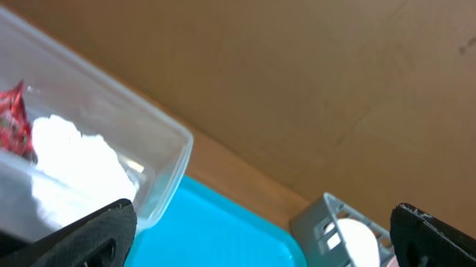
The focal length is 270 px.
Operator: What tool-frame translation puts the tip on the teal tray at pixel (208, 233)?
1) right by 9 centimetres; down by 26 centimetres; forward by 22 centimetres
2) right by 9 centimetres; up by 26 centimetres; forward by 22 centimetres
3) left by 9 centimetres; up by 26 centimetres; forward by 22 centimetres
4) left by 9 centimetres; down by 26 centimetres; forward by 22 centimetres
Robot: 4) left by 9 centimetres; down by 26 centimetres; forward by 22 centimetres
Operator: Checking alignment with the red wrapper: does the arm go left or right?
1) right
2) left
Robot: 2) left
Operator: What's the remaining forward stroke to the red wrapper?
1) 10 centimetres
2) 17 centimetres
Robot: 2) 17 centimetres
